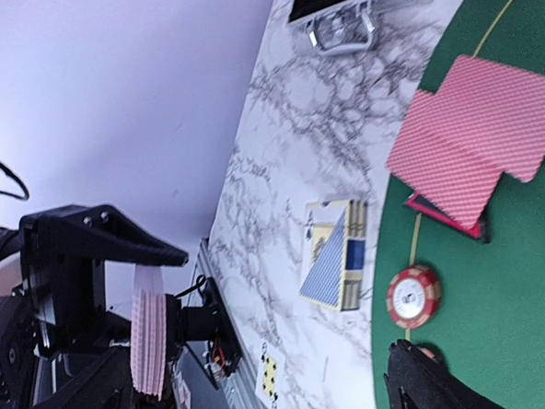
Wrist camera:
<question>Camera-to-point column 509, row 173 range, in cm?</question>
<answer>From the viewpoint of this photo, point column 509, row 173 is 14.7 centimeters away.</answer>
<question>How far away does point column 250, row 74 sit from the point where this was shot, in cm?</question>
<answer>The camera depth at point column 250, row 74 is 57.5 centimeters.</answer>
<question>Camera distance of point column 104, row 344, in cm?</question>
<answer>The photo places point column 104, row 344 at a depth of 17.7 centimeters.</answer>
